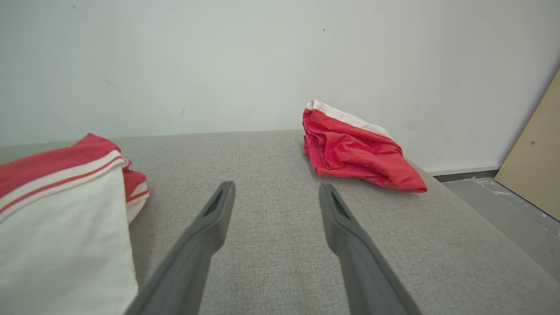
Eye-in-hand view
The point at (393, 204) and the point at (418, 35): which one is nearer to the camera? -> the point at (393, 204)
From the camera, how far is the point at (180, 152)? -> 14.2in
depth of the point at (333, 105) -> 26.0in
